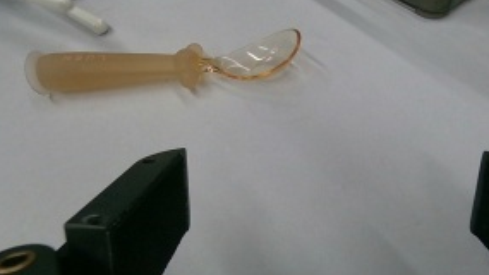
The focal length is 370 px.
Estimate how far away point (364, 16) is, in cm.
20.5
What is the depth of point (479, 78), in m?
0.17
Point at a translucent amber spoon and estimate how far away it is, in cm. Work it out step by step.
Pixel: (69, 71)
Opposite edges: (28, 77), (295, 54)
Size in the image = √((295 - 28)² + (77 - 54)²) = 268 px
Actual size ≈ 12.8 cm
Depth = focal length · actual size / size in the image = 370 · 12.8 / 268 = 17.7 cm
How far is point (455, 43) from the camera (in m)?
0.19
